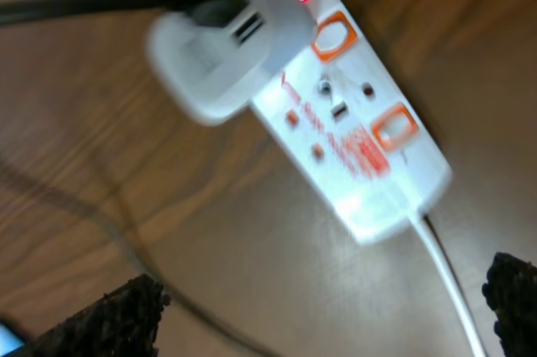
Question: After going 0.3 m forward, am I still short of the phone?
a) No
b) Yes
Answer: a

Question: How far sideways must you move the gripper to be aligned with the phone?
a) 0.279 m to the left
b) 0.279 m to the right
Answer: a

